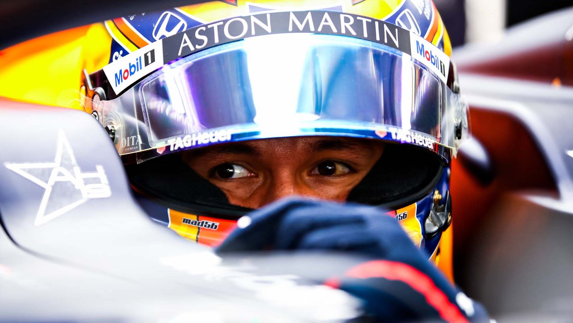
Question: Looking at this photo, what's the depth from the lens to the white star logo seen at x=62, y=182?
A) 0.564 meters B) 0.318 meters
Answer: A) 0.564 meters

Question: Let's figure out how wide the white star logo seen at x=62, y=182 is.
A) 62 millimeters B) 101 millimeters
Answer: A) 62 millimeters

